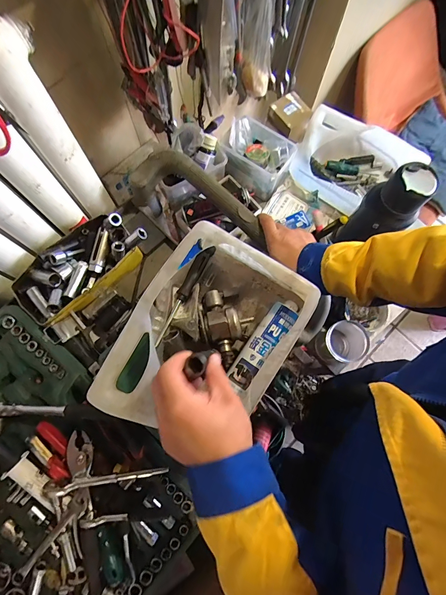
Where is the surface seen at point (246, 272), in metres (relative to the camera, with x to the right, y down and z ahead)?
(0.037, -0.041, 0.508)

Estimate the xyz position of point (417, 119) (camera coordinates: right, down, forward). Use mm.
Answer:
(769, -703, 1235)

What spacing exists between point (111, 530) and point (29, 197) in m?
0.581

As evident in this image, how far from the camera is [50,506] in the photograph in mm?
500

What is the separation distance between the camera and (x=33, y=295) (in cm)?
60.6

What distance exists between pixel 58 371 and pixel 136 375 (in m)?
0.176

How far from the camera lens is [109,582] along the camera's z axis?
1.600ft

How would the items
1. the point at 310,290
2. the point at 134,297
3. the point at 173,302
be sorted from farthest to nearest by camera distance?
the point at 134,297 → the point at 173,302 → the point at 310,290

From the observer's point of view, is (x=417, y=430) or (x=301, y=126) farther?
(x=301, y=126)

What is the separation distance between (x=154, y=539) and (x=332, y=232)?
617 millimetres

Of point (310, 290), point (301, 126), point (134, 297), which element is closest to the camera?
point (310, 290)

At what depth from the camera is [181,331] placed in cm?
45.1

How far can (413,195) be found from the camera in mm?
477

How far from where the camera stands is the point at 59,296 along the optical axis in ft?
1.952

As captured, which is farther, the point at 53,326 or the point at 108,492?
the point at 53,326

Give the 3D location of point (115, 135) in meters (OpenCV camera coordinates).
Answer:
(-0.259, -0.387, 0.750)

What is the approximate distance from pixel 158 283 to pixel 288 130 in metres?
0.634

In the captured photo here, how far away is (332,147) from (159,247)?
1.579 feet

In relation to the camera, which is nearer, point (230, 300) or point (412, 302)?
point (412, 302)

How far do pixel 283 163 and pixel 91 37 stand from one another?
1.419 feet

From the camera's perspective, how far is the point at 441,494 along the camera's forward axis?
0.609 ft

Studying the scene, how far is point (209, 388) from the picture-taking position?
1.114 ft

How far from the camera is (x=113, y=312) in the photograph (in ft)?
2.150
